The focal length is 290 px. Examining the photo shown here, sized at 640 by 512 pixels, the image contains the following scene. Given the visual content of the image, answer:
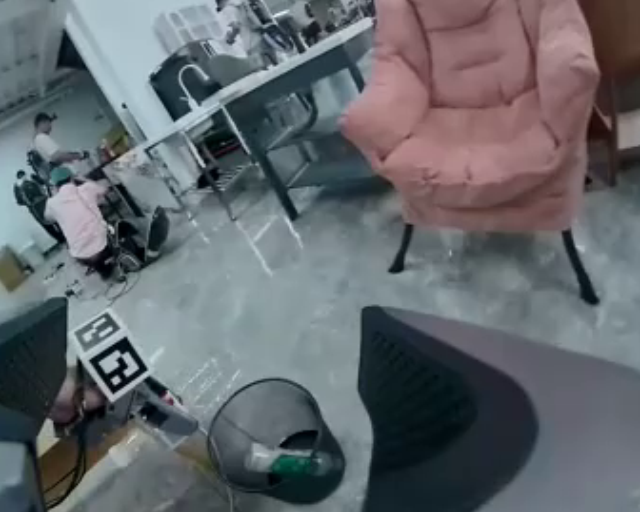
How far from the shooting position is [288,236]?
153.0 cm

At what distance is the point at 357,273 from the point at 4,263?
16.480 ft

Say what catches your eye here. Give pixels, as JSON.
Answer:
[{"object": "green cap", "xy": [290, 463]}]

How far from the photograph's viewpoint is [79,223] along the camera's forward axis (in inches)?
63.39

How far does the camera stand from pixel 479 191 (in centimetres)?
63.7

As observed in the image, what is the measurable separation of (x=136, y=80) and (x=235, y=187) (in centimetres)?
135.4

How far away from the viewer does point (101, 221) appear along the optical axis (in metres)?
1.744

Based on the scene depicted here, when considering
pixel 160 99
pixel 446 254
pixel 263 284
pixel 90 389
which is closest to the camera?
pixel 90 389

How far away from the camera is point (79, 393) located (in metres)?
0.254

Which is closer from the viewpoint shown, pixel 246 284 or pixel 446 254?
pixel 446 254

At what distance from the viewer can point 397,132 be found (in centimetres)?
75.6

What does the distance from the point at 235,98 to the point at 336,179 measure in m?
0.623

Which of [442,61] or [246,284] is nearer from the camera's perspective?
[442,61]

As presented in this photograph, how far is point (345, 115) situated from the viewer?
728 millimetres

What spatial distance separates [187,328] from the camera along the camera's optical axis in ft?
4.100

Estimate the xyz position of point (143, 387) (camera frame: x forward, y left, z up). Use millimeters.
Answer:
(309, 195, -173)

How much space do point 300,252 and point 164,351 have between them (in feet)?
2.485

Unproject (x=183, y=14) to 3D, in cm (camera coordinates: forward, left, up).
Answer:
(261.0, 159.8, 316.1)
